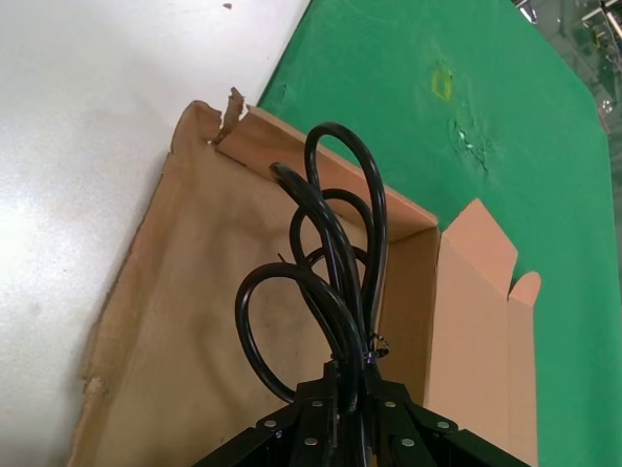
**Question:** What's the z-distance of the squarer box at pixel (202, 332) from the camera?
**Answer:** Approx. 25.3 cm.

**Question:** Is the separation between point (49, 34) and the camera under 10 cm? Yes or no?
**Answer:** No.

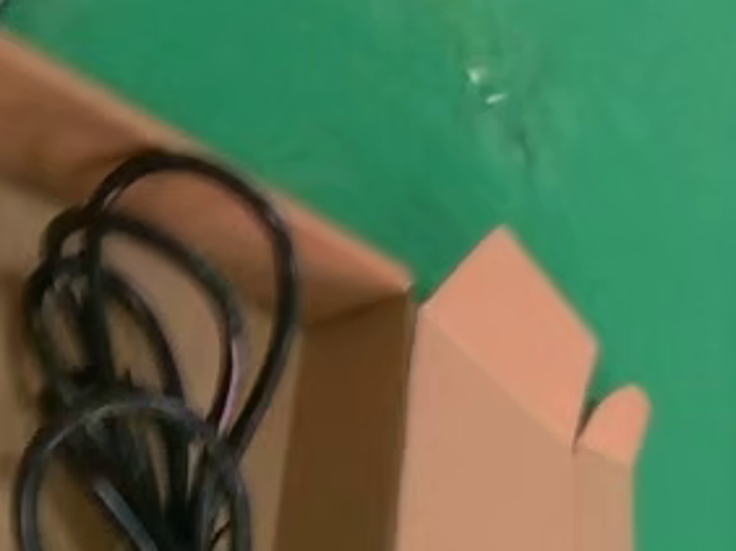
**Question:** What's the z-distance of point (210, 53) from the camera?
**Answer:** Approx. 39.0 cm.

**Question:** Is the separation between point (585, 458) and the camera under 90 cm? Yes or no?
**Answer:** Yes.

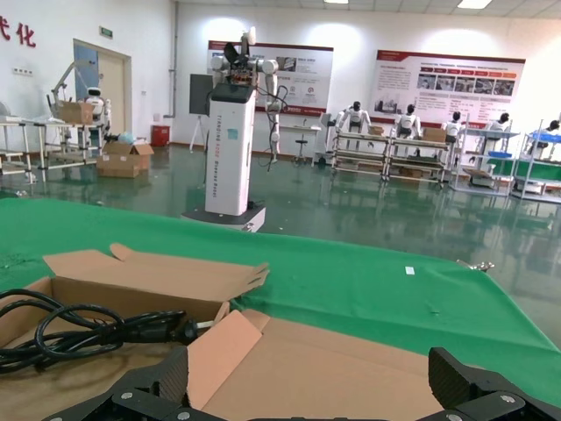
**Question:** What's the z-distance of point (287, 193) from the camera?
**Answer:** Approx. 452.5 cm.

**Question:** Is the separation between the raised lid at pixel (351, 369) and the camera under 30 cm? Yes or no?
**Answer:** No.

